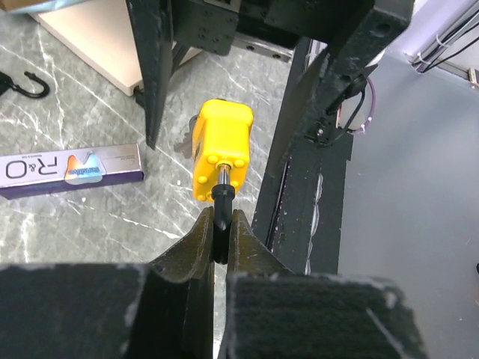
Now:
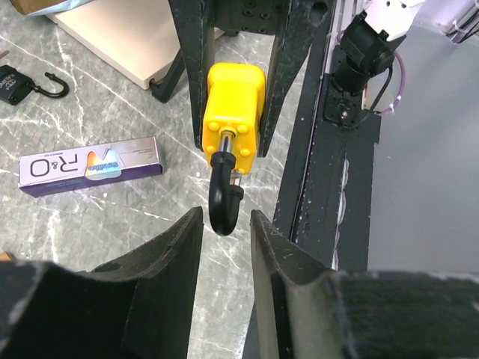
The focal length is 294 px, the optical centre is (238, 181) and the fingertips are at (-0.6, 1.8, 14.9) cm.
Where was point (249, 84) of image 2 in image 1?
[241, 121]
